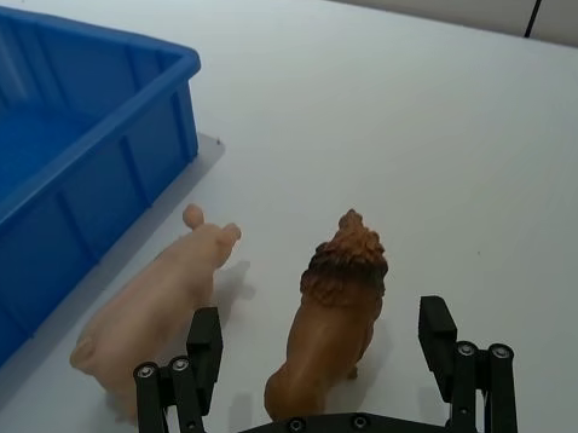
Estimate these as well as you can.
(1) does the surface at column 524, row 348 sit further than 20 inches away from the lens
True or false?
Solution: False
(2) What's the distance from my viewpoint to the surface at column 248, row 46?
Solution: In camera coordinates, the surface at column 248, row 46 has a depth of 17.2 inches.
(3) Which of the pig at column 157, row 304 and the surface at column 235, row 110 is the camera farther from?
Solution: From the camera's viewpoint, the farther of the pig at column 157, row 304 and the surface at column 235, row 110 is the surface at column 235, row 110.
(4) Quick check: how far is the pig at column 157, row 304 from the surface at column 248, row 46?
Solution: The estimated distance from the surface at column 248, row 46 to the pig at column 157, row 304 is 12.2 inches.
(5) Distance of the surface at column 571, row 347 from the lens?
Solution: The camera sees the surface at column 571, row 347 at a depth of 9.0 inches.
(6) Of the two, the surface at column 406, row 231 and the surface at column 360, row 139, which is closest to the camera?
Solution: Comparing how far the surface at column 406, row 231 and the surface at column 360, row 139 are from the camera, the nearer is the surface at column 406, row 231.
